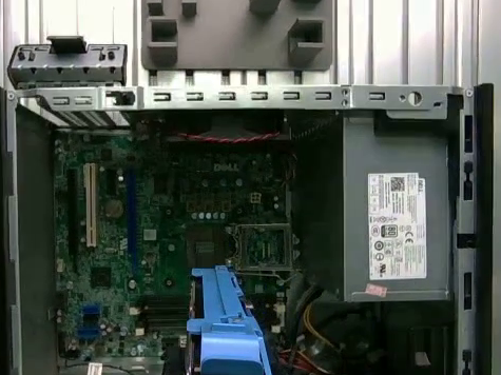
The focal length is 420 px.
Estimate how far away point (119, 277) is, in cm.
43.9
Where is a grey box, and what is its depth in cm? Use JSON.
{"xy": [336, 165], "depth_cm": 31.3}
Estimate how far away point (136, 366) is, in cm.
44.7
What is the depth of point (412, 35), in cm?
46.0
